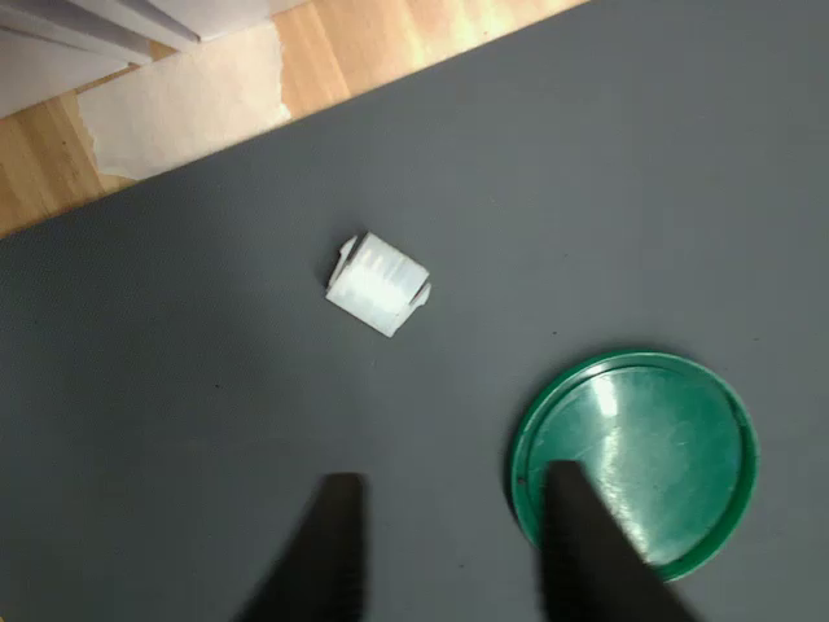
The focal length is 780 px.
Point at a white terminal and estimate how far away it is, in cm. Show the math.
Pixel: (376, 284)
Opposite edges: (339, 260), (416, 308)
Size in the image = √((416 − 339)² + (308 − 260)²) = 91 px
True size ≈ 2.8 cm
Depth = focal length × true size / size in the image = 780 × 2.8 / 91 = 24.0 cm
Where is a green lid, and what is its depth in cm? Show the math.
Pixel: (661, 434)
Opposite edges: (520, 427), (751, 489)
Size in the image = √((751 − 520)² + (489 − 427)²) = 239 px
True size ≈ 8.8 cm
Depth = focal length × true size / size in the image = 780 × 8.8 / 239 = 28.7 cm
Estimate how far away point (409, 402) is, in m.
0.27
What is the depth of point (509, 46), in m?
0.24
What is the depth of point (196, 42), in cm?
23.2
